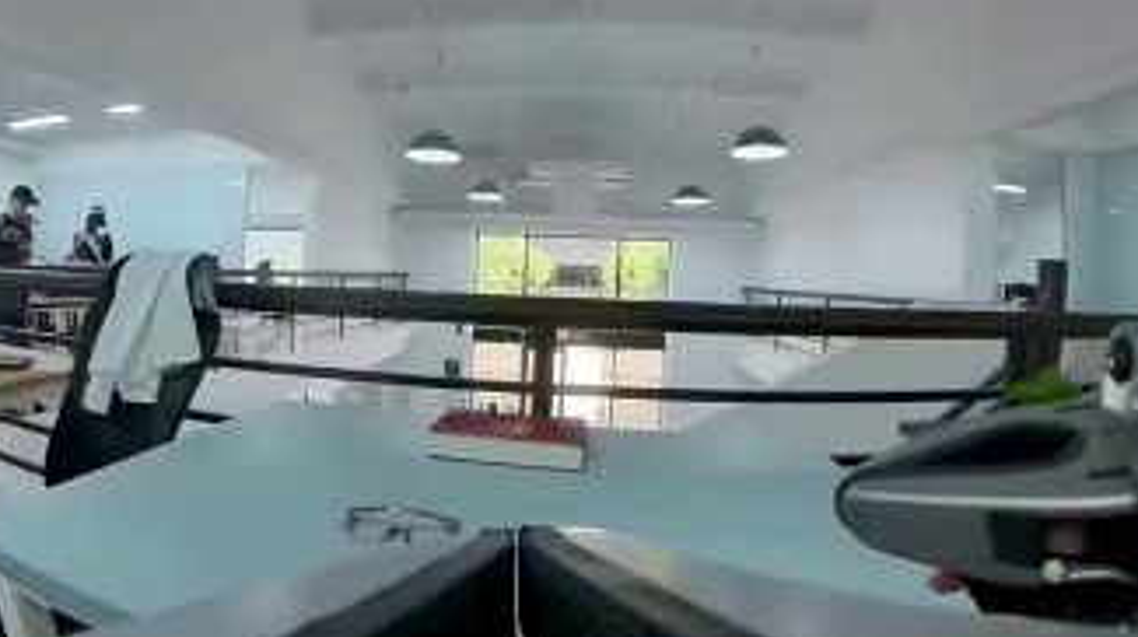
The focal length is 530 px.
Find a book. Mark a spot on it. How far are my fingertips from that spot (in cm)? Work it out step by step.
Where the fingertips would meet: pixel (555, 527), depth ≈ 11.0 cm
Book: pixel (547, 442), depth ≈ 88.5 cm
Forward = object depth - fingertip depth = 88.5 - 11.0 = 77.5 cm
Right of the fingertips ≈ 4.2 cm
Down from the fingertips ≈ 21.9 cm
Total distance = √(forward² + right² + down²) = √(77.5² + 4.2² + 21.9²) = 80.6 cm
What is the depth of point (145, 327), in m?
1.122
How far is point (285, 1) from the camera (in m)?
4.443
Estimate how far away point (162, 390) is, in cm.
109.5
